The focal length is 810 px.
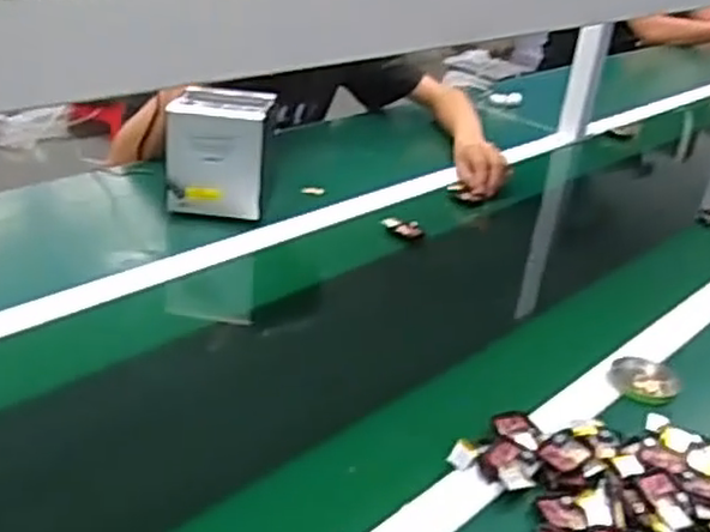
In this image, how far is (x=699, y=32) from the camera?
251.5cm

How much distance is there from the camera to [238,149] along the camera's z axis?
40.18 inches

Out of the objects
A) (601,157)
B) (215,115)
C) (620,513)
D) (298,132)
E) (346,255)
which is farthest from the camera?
(601,157)

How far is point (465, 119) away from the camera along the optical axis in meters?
1.443

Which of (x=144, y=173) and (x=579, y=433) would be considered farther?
(x=144, y=173)

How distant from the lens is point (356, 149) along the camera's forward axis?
4.960 ft

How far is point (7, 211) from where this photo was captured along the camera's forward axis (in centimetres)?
105.9

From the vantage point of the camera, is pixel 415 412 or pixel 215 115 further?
pixel 215 115

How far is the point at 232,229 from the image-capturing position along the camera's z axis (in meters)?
1.060

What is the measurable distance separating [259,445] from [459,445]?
0.167 meters

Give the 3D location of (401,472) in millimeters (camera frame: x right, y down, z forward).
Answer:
(38, 171, 673)

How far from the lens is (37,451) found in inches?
23.14

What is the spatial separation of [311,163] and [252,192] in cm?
40.5

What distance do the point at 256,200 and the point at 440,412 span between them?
0.432m

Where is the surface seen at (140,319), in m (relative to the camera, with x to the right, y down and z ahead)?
(-0.274, 0.068, 1.031)

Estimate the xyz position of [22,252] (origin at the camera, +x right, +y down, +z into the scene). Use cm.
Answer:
(-44.0, -1.8, 106.0)

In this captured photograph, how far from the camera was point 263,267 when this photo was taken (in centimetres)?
109.4

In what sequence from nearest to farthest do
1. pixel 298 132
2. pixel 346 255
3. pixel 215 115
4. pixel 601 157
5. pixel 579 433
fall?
pixel 579 433 → pixel 215 115 → pixel 346 255 → pixel 298 132 → pixel 601 157

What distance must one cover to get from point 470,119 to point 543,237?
35.1 cm

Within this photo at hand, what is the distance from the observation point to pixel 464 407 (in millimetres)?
746

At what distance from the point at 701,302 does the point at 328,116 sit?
31.63 inches

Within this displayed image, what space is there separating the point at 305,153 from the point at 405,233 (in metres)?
0.420

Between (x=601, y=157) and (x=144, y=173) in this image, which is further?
(x=601, y=157)
